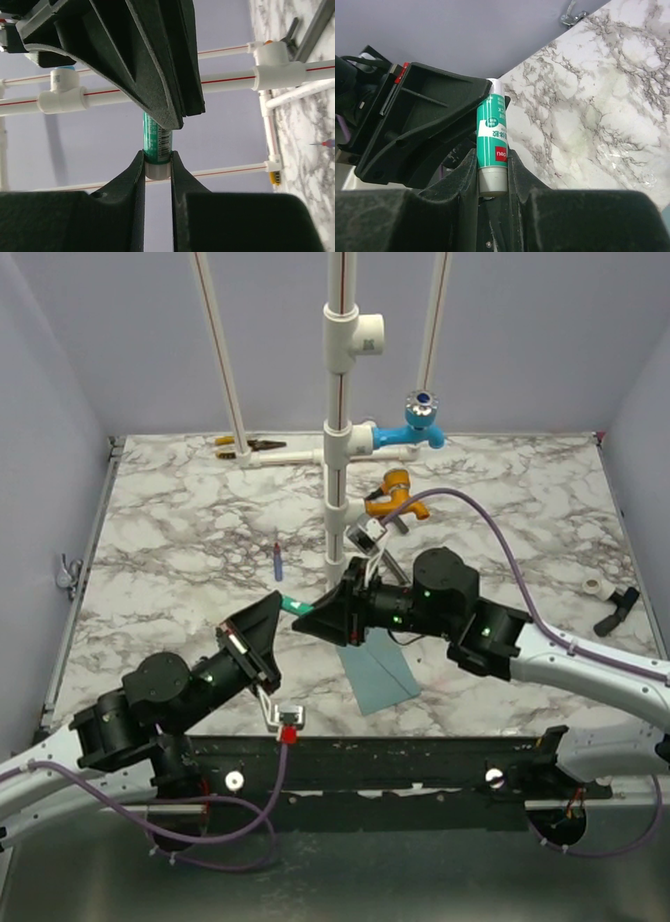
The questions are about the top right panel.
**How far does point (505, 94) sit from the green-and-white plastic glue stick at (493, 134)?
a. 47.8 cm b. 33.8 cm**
a

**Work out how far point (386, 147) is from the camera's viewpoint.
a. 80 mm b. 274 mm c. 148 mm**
c

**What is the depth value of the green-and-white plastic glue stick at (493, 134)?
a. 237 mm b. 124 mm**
b

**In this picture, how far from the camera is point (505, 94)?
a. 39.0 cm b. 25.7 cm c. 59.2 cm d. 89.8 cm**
c

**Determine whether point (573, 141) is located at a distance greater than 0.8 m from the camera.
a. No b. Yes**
a

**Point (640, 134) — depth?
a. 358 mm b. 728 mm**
a

